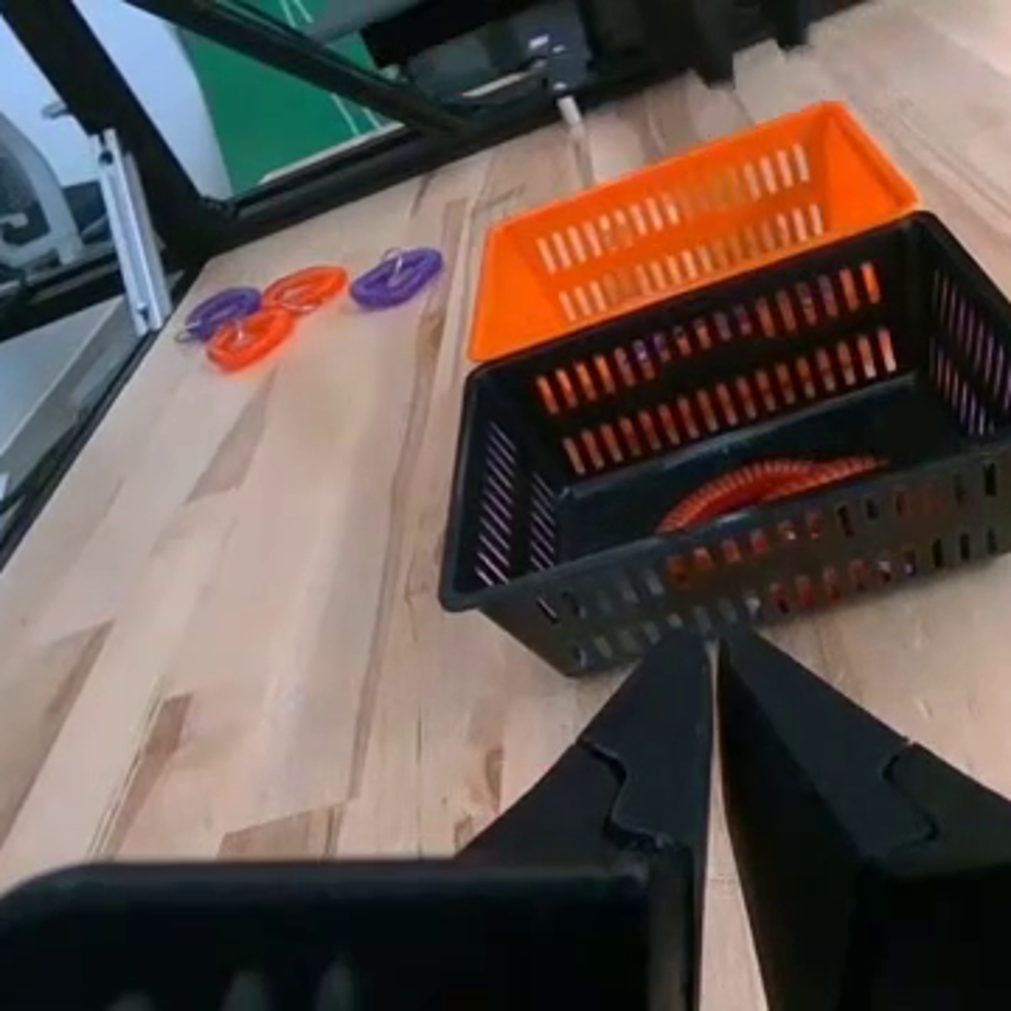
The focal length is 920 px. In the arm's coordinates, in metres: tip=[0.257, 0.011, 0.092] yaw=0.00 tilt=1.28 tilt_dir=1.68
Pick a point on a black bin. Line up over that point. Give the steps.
Black bin: at (748, 464)
Spot straight below the gripper: below the image
Error right in the image ~ -0.006 m
Error up in the image ~ 0.170 m
Image right, in the arm's axes = (cos(yaw), sin(yaw)) = (cos(0.00), sin(0.00)) = (1.000, 0.000)
Image up, in the arm's axes = (-sin(yaw), cos(yaw)) = (0.000, 1.000)
Move = error right * image right + error up * image up = -0.006 * (1.000, 0.000) + 0.170 * (0.000, 1.000) = (-0.006, 0.170) m
New position = tip + move = (0.257, 0.011) + (-0.006, 0.170) = (0.251, 0.181) m
Distance to move = sqrt((-0.006)**2 + 0.170**2) = 0.170 m
Lined up to begin with (within 0.02 m)? 0.170 >= 0.02, so no
